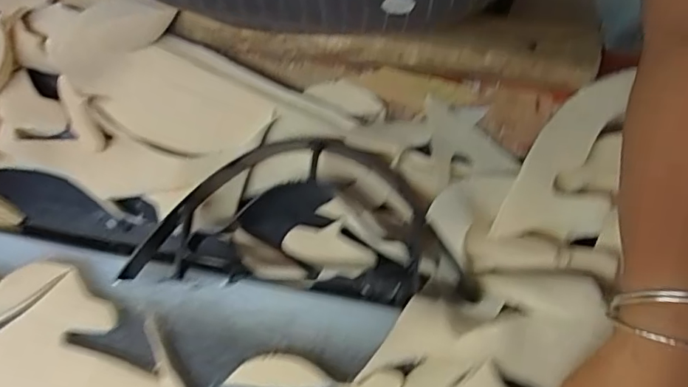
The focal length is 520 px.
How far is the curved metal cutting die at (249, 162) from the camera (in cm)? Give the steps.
Edge pixels: (116, 277), (477, 295)
True size: about 28.3 cm
Apparent size = sqrt((477 - 116)^2 + (295 - 277)^2) = 361 px
Distance from the camera = focal length * true size / apparent size = 520 * 28.3 / 361 = 40.8 cm
